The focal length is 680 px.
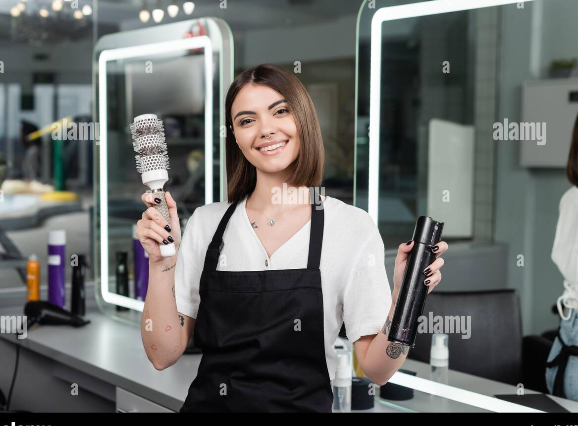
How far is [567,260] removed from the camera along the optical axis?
202cm

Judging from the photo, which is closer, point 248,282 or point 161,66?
point 248,282

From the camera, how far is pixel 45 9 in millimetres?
4350

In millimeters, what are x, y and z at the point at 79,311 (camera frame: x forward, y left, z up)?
(2407, 733, -344)

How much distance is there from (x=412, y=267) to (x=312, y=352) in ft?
0.77

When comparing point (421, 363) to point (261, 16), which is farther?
point (261, 16)

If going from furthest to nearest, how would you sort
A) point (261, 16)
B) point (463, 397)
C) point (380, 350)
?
1. point (261, 16)
2. point (463, 397)
3. point (380, 350)

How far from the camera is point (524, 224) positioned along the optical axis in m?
4.06

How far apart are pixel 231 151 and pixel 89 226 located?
10.4ft

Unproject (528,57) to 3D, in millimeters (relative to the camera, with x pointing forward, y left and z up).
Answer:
(4029, -1415, 918)

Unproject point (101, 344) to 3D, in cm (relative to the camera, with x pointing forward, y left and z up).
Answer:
(206, 56, -40)

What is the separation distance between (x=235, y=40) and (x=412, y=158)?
174 centimetres

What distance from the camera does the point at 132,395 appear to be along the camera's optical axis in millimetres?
1703

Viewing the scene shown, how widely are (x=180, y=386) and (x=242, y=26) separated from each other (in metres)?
3.92

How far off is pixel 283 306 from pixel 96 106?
5.00 feet

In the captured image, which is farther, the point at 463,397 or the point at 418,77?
the point at 418,77

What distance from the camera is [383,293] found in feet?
3.52

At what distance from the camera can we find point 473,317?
2336 mm

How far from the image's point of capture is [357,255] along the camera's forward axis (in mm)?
1095

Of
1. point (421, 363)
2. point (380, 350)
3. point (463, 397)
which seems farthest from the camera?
point (421, 363)

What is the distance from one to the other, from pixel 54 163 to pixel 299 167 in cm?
379

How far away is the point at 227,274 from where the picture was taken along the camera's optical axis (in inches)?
44.0

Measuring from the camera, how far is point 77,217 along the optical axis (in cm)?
435
